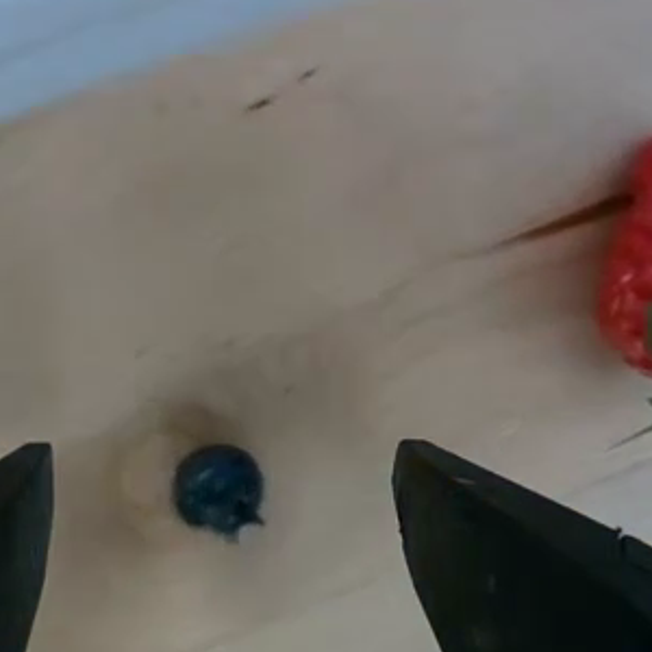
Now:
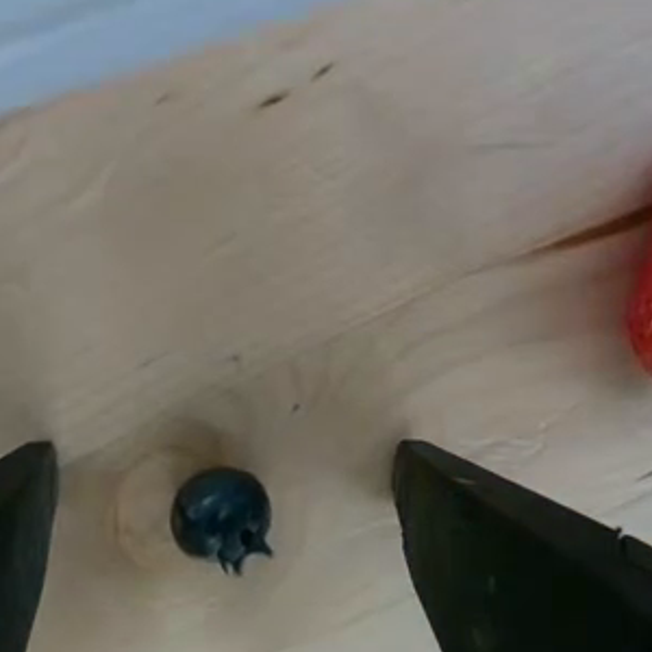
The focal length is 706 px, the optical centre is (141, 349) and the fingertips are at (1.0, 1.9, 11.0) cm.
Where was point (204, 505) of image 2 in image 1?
[201, 479]
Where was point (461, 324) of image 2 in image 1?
[443, 310]
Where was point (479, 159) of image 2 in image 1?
[455, 155]
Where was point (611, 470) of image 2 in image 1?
[587, 449]
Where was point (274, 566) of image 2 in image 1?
[267, 535]
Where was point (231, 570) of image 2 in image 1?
[227, 539]
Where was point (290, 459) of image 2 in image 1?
[282, 436]
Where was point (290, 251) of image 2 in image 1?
[279, 243]
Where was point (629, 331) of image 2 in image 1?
[597, 313]
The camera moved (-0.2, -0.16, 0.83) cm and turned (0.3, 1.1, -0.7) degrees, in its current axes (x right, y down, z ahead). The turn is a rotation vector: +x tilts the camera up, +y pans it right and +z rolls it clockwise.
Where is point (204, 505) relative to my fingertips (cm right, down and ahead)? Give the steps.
In image 1: (201, 479)
Lens distortion: small
Without the rotation = (201, 479) rotated by (-0.3, -1.1, 0.7) degrees = (186, 483)
Shift in y = 483 - 505 = -22 px
Pixels from centre = 483 - 349 = 134 px
Depth = (focal length * move down - pixels from centre * move ahead) / shift = (706 * (-0.16) - 134 * 0.83) / (-22) = (-112.96 - 111.22) / (-22) = -224.18 / (-22) = 10.2 cm
Right of the camera = (x - centre x) * depth / focal length = (204 - 141) * 10.2 / 706 = 0.9 cm
Down from the camera = (y - centre y) * depth / focal length = (505 - 349) * 10.2 / 706 = 2.3 cm
Offset = (right, down, depth) - fingertips = (0.9, 2.3, 10.2) - (1.0, 1.9, 11.0) = (-0.1, 0.4, -0.8) cm
Would closing now pinch that exact spot? yes
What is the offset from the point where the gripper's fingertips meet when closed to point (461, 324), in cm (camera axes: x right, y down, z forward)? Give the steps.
In image 1: (443, 310)
Lens distortion: small
Without the rotation = (443, 310) rotated by (-0.3, -1.1, 0.7) degrees = (427, 318)
Shift in x = 427 - 461 = -34 px
Pixels from centre = 427 - 141 = 286 px
Depth = (focal length * move right - pixels from centre * move ahead) / shift = (706 * (-0.2) - 286 * 0.83) / (-34) = (-141.2 - 237.38) / (-34) = -378.58 / (-34) = 11.1 cm
Right of the camera = (x - centre x) * depth / focal length = (461 - 141) * 11.1 / 706 = 5.0 cm
Down from the camera = (y - centre y) * depth / focal length = (324 - 349) * 11.1 / 706 = -0.4 cm
Offset = (right, down, depth) - fingertips = (5.0, -0.4, 11.1) - (1.0, 1.9, 11.0) = (4.0, -2.3, 0.1) cm
Would closing now pinch that exact spot? no
